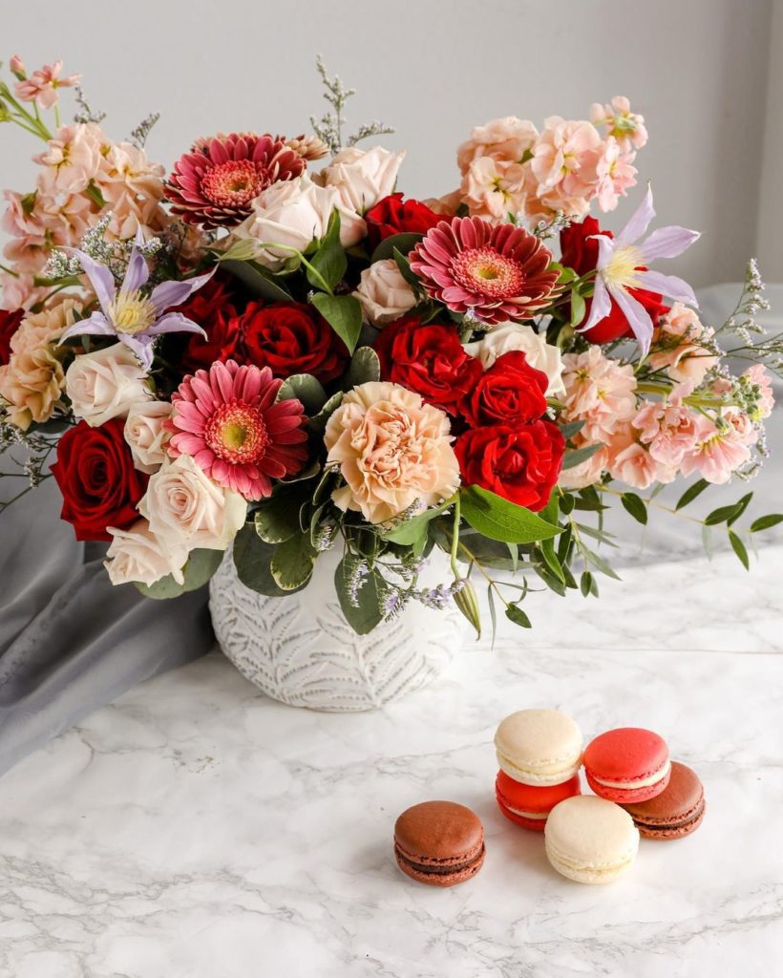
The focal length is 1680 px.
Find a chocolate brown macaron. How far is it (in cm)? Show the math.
Pixel: (439, 843)
Edges: (394, 834), (483, 851)
Size in pixels = √((483 - 394)² + (851 - 834)²) = 91 px
Real size ≈ 4.7 cm
Distance from the camera = focal length × real size / size in pixels = 1680 × 4.7 / 91 = 86.8 cm
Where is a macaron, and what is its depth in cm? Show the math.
Pixel: (590, 839)
Edges: (546, 824), (635, 855)
Size in pixels = √((635 - 546)² + (855 - 824)²) = 94 px
Real size ≈ 4.8 cm
Distance from the camera = focal length × real size / size in pixels = 1680 × 4.8 / 94 = 85.8 cm
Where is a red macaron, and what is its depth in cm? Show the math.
Pixel: (627, 765)
Edges: (584, 766), (669, 764)
Size in pixels = √((669 - 584)² + (766 - 764)²) = 85 px
Real size ≈ 4.5 cm
Distance from the camera = focal length × real size / size in pixels = 1680 × 4.5 / 85 = 88.9 cm
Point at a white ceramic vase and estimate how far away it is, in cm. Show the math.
Pixel: (328, 644)
Edges: (215, 629), (457, 649)
Size in pixels = √((457 - 215)² + (649 - 629)²) = 243 px
Real size ≈ 14.4 cm
Distance from the camera = focal length × real size / size in pixels = 1680 × 14.4 / 243 = 99.6 cm
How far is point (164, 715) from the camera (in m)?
1.032
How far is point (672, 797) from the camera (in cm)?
89.3
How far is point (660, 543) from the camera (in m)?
1.238
